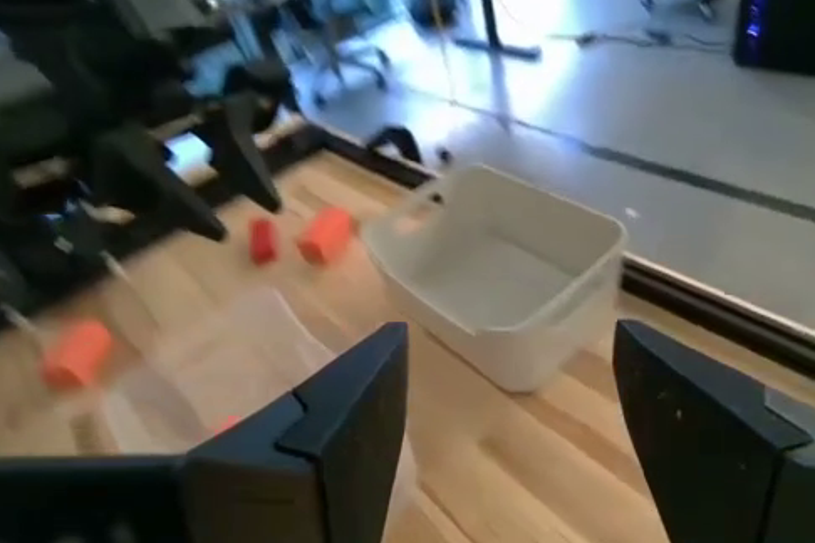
The camera sees the orange block at column 74, row 362 at a depth of 0.496 m.
The longest visible dimension of the orange block at column 74, row 362 is 0.065 m.
